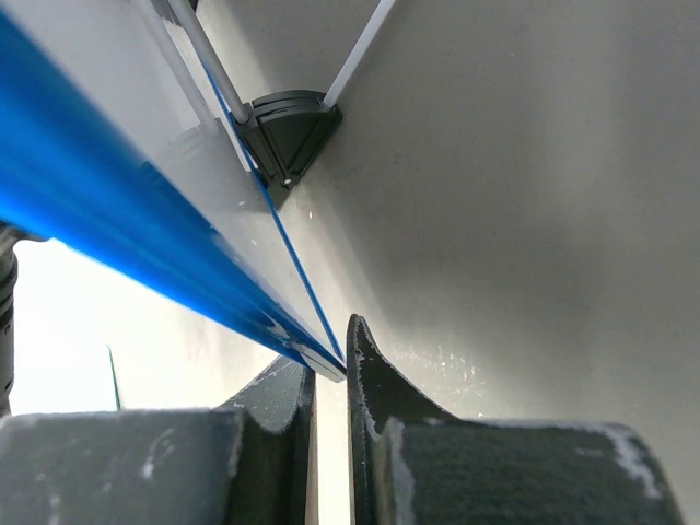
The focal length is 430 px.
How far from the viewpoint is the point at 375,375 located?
4.00 inches

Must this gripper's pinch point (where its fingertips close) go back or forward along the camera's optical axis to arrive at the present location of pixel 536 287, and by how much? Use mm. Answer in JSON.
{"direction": "back", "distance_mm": 28}

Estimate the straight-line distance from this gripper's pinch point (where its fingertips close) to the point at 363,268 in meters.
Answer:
0.034

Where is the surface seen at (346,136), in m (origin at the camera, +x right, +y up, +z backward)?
(-0.001, 0.052, -0.172)

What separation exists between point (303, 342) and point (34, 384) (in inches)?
37.35

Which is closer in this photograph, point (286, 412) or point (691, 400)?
point (286, 412)

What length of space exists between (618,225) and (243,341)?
0.216m

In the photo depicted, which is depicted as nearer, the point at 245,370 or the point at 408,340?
the point at 408,340

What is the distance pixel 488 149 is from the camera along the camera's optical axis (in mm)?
127

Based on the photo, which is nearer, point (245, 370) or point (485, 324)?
point (485, 324)

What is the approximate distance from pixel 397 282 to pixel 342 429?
0.082 metres

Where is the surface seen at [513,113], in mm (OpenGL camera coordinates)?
(46, 43, -120)

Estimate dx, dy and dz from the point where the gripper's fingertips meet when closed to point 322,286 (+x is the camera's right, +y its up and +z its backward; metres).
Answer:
(-0.009, 0.011, -0.048)

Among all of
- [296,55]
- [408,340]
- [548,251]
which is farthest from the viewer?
[296,55]

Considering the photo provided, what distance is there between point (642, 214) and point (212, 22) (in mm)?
239

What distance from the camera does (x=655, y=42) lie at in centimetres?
9.4

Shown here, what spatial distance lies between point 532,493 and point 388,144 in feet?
0.457

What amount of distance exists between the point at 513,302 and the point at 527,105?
56 millimetres

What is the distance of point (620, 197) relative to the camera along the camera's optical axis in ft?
0.336

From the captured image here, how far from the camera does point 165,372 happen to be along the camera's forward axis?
0.397 metres

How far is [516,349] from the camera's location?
0.129 meters

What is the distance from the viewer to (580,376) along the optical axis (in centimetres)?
11.6

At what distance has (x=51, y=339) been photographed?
2.689 feet

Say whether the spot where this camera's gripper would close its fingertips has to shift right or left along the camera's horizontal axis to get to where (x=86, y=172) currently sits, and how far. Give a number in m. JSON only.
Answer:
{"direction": "left", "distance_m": 0.024}

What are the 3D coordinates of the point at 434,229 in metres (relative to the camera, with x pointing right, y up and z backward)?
(0.029, 0.013, -0.145)

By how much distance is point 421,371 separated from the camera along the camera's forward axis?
0.522 ft

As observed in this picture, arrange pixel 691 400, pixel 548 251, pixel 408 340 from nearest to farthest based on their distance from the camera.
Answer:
pixel 691 400 → pixel 548 251 → pixel 408 340
